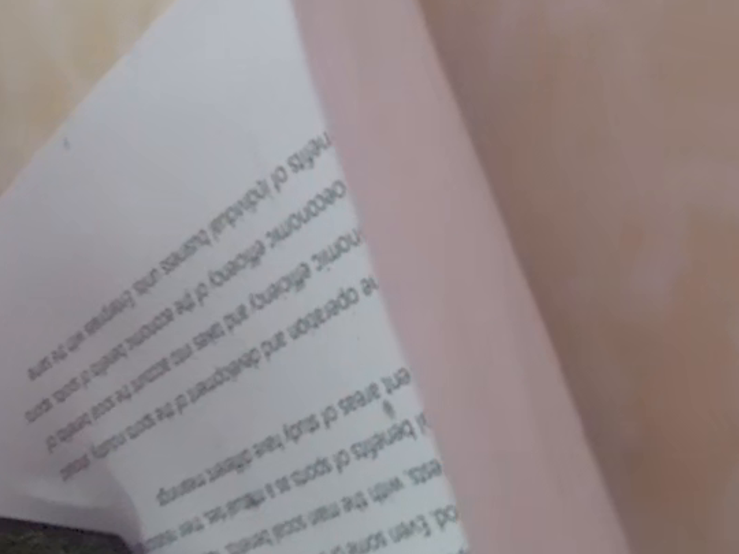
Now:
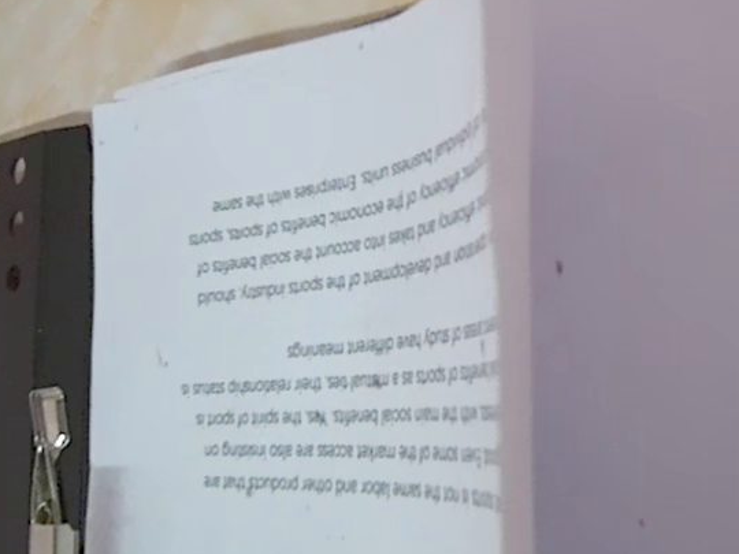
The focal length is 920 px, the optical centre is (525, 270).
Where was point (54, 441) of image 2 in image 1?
out of view
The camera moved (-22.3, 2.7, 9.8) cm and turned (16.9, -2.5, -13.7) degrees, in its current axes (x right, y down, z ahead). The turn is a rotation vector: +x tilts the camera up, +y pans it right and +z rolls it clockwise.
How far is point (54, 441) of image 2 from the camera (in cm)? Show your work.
Same point in image 1: out of view, so can't triangulate
Depth ≈ 23.2 cm
